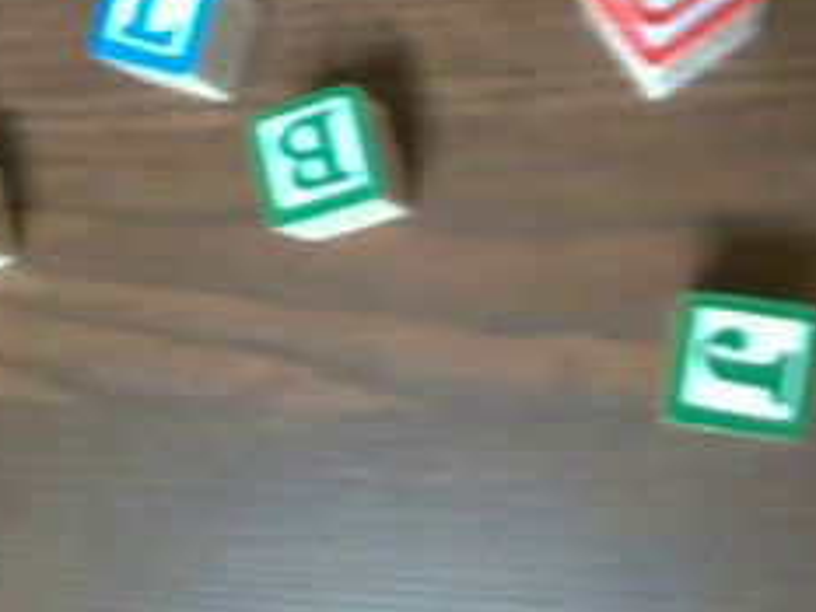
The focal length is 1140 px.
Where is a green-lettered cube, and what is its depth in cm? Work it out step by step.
Pixel: (747, 340)
Endpoints: (736, 431), (753, 299)
Span in pixels = √((753 − 736)² + (431 − 299)²) = 133 px
Real span ≈ 2.9 cm
Distance from the camera = focal length × real span / span in pixels = 1140 × 2.9 / 133 = 24.9 cm
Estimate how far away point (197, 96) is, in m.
0.32
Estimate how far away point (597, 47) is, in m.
0.29
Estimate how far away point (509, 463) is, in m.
0.30
